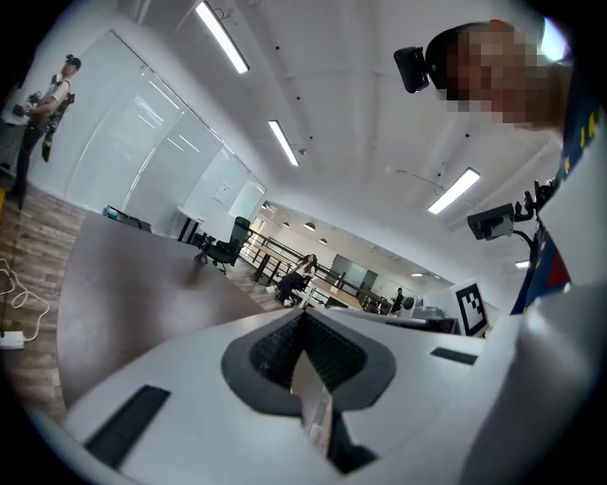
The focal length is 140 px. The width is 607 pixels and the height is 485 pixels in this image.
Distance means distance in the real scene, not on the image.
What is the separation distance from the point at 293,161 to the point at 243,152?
132.9cm

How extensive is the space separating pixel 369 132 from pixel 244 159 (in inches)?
117.75

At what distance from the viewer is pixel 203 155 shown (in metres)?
2.346

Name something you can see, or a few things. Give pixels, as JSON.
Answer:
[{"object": "pale strip", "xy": [316, 417]}]

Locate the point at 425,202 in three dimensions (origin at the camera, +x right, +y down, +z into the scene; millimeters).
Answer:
(3250, -991, 3035)

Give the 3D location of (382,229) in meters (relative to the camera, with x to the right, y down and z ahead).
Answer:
(2.077, -0.254, 3.421)

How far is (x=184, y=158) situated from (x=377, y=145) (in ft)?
12.801

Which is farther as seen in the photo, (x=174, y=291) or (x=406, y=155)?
(x=406, y=155)

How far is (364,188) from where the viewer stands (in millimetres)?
3809

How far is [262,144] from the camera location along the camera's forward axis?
11.258ft

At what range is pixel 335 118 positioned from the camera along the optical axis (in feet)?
7.829

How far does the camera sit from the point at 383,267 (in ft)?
16.337

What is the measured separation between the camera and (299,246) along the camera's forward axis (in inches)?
221.00

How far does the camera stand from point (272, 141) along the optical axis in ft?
11.561

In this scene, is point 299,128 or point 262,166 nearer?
point 299,128

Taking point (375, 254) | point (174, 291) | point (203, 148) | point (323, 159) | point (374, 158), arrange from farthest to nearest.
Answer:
point (375, 254) > point (323, 159) > point (374, 158) > point (203, 148) > point (174, 291)

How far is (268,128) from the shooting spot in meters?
3.092

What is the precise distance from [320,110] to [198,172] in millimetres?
2832
